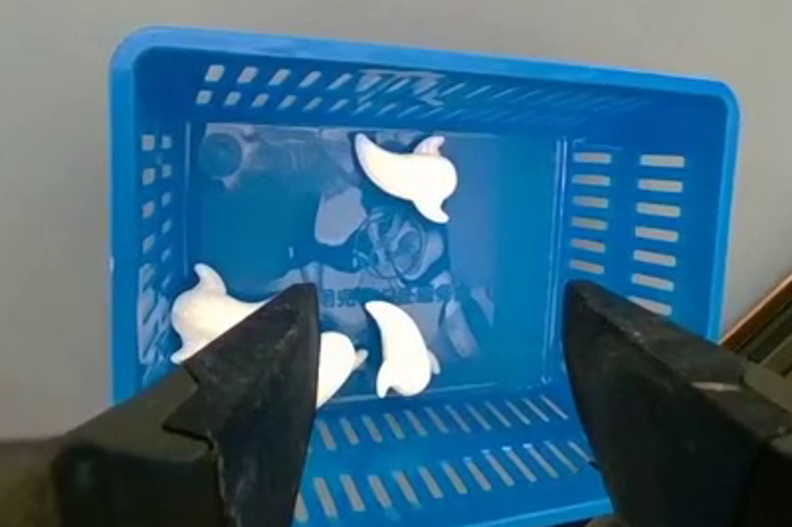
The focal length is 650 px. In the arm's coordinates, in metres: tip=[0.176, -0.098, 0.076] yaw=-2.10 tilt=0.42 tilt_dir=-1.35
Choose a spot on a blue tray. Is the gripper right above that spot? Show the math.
Blue tray: pixel (650, 185)
Where the gripper would land: (322, 252)
Offset right in the picture ≈ 0.091 m
Offset up in the picture ≈ 0.021 m
Picture right, in the arm's axes = (cos(yaw), sin(yaw)) = (cos(-2.10), sin(-2.10)) = (-0.505, -0.863)
Picture up, in the arm's axes = (-sin(yaw), cos(yaw)) = (0.863, -0.505)
Move = offset right · picture right + offset up · picture up = 0.091 · (-0.505, -0.863) + 0.021 · (0.863, -0.505) = (-0.028, -0.089) m
Goal = tip + move = (0.176, -0.098) + (-0.028, -0.089) = (0.148, -0.187) m
Length of the move = √((-0.028)² + (-0.089)²) = 0.093 m
Lined up (within 0.02 m)? 0.093 ≥ 0.02, so no
